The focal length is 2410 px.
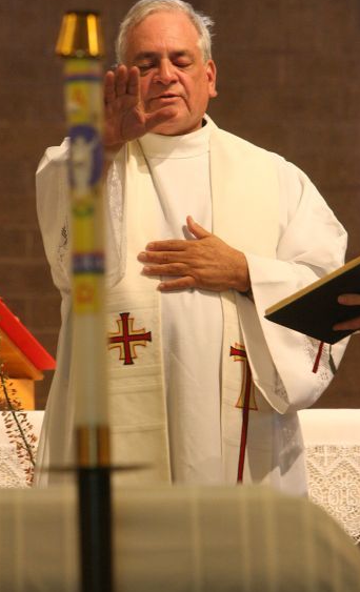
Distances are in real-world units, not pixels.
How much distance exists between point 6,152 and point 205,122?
880cm

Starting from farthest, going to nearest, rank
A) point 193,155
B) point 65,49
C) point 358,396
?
point 358,396 > point 193,155 > point 65,49

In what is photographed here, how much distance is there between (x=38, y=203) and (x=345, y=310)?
97 cm

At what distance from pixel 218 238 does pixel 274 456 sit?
0.67m

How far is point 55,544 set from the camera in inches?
90.1

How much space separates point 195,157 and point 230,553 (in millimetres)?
5439

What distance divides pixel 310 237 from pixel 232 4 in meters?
9.56

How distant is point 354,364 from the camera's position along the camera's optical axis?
16608 millimetres

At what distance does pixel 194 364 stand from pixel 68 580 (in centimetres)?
470

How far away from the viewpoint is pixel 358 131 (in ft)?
55.8

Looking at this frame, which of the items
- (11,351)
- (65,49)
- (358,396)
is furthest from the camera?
(358,396)

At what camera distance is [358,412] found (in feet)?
31.2

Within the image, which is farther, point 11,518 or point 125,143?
point 125,143

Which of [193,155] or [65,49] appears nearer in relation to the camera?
[65,49]

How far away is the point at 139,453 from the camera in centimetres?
698

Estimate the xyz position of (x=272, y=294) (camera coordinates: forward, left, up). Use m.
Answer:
(6.99, -0.27, 0.00)

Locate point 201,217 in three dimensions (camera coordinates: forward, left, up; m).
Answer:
(7.46, -0.07, 0.24)

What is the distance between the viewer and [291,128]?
16840 millimetres

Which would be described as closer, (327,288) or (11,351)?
(327,288)

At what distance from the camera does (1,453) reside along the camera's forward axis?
360 inches

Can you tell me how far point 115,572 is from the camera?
222 cm

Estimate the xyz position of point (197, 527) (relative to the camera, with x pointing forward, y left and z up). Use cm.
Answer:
(229, -2, -22)

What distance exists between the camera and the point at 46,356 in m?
9.38
